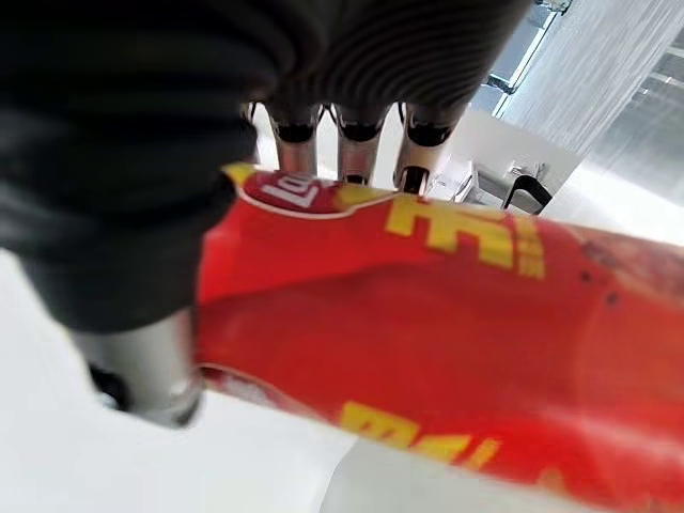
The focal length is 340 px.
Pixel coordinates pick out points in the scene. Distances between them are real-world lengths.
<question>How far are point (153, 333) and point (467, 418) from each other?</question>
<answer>2.7 inches</answer>
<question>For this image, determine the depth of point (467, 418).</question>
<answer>3.0 inches</answer>
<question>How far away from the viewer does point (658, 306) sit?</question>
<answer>3.0 inches</answer>
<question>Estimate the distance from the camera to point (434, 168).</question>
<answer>5.3 inches</answer>
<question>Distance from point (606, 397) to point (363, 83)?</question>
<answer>3.4 inches</answer>
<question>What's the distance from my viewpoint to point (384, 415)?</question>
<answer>3.1 inches</answer>
